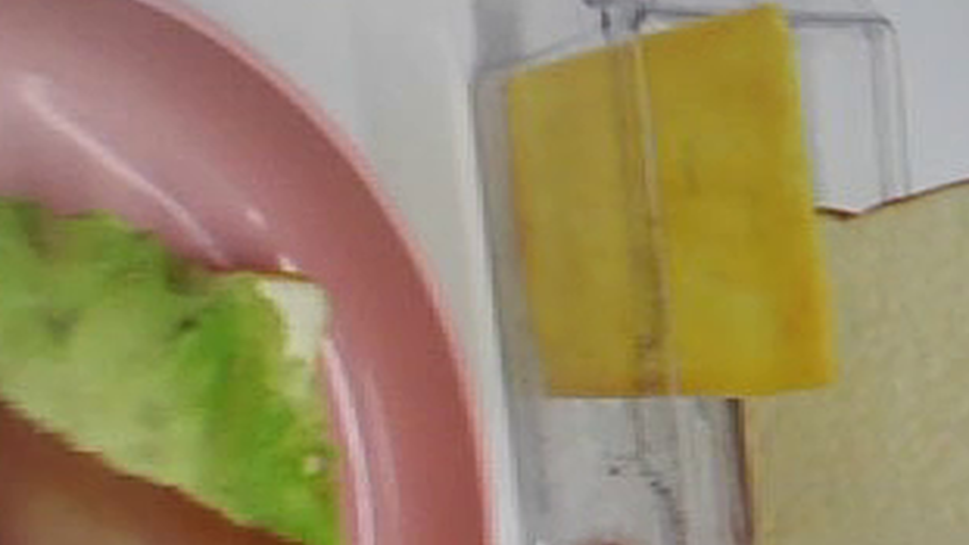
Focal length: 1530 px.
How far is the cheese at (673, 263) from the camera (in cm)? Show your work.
Physical size ~ 7.8 cm
Edges: (639, 38), (693, 395)
Size in pixels = sqrt((693 - 639)**2 + (395 - 38)**2) = 361 px
Distance = focal length * physical size / size in pixels = 1530 * 7.8 / 361 = 33.1 cm
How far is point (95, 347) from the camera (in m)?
0.253
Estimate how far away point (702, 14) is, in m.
0.346
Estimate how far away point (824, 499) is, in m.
0.439
